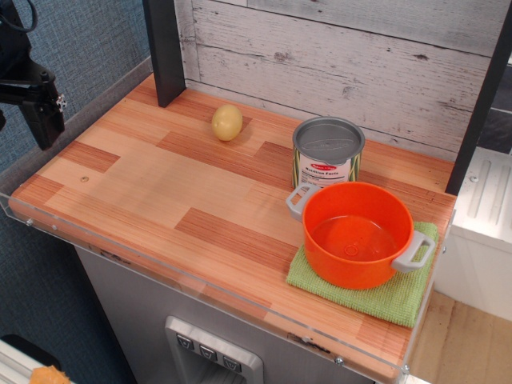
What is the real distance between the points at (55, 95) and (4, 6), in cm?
6.6
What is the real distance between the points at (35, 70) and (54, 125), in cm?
5.4
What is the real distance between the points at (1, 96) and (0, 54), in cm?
3.5
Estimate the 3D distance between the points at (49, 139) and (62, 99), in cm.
3.7
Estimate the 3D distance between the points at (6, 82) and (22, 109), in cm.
2.1
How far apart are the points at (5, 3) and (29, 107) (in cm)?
7.1
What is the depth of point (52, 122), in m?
0.383
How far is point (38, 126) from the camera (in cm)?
36.1
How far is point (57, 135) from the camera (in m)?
0.393
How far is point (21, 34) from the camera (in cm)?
35.4
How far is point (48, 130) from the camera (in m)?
0.368
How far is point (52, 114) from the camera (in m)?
0.382
